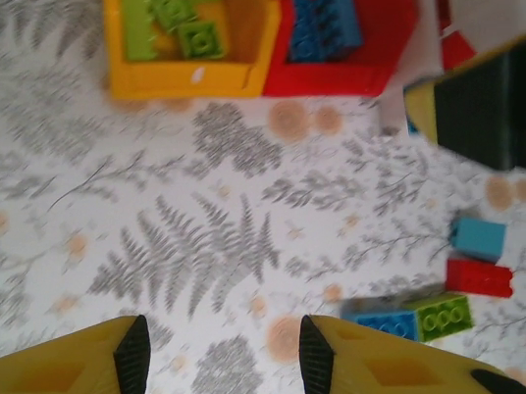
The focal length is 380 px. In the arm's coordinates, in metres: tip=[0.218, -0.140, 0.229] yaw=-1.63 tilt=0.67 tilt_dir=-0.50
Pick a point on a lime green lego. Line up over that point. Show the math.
Lime green lego: at (444, 315)
Where the gripper would land: (135, 278)
Gap right in the picture ≈ 0.283 m
Gap up in the picture ≈ -0.044 m
Picture right, in the arm's axes = (cos(yaw), sin(yaw)) = (cos(-1.63), sin(-1.63)) = (-0.059, -0.998)
Picture up, in the arm's axes = (-sin(yaw), cos(yaw)) = (0.998, -0.059)
Move = gap right * picture right + gap up * picture up = 0.283 * (-0.059, -0.998) + (-0.044) * (0.998, -0.059) = (-0.061, -0.280) m
New position = tip + move = (0.218, -0.140) + (-0.061, -0.280) = (0.157, -0.420) m
Length of the move = sqrt((-0.061)^2 + (-0.280)^2) = 0.287 m
Lined up before moving (within 0.02 m)? 0.287 >= 0.02, so no
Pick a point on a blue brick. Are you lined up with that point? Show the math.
Blue brick: at (476, 237)
Where the gripper would land: (135, 278)
Gap right in the picture ≈ 0.325 m
Gap up in the picture ≈ 0.028 m
Picture right, in the arm's axes = (cos(yaw), sin(yaw)) = (cos(-1.63), sin(-1.63)) = (-0.059, -0.998)
Picture up, in the arm's axes = (-sin(yaw), cos(yaw)) = (0.998, -0.059)
Move = gap right * picture right + gap up * picture up = 0.325 * (-0.059, -0.998) + 0.028 * (0.998, -0.059) = (0.009, -0.326) m
New position = tip + move = (0.218, -0.140) + (0.009, -0.326) = (0.227, -0.466) m
Length of the move = sqrt(0.009^2 + (-0.326)^2) = 0.326 m
Lined up (within 0.02 m)? 0.326 >= 0.02, so no
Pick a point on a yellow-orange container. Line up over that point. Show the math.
Yellow-orange container: at (247, 17)
Where the gripper would land: (135, 278)
Gap right in the picture ≈ 0.079 m
Gap up in the picture ≈ 0.202 m
Picture right, in the arm's axes = (cos(yaw), sin(yaw)) = (cos(-1.63), sin(-1.63)) = (-0.059, -0.998)
Picture up, in the arm's axes = (-sin(yaw), cos(yaw)) = (0.998, -0.059)
Move = gap right * picture right + gap up * picture up = 0.079 * (-0.059, -0.998) + 0.202 * (0.998, -0.059) = (0.197, -0.091) m
New position = tip + move = (0.218, -0.140) + (0.197, -0.091) = (0.415, -0.231) m
Length of the move = sqrt(0.197^2 + (-0.091)^2) = 0.217 m
Lined up before moving (within 0.02 m)? 0.217 >= 0.02, so no
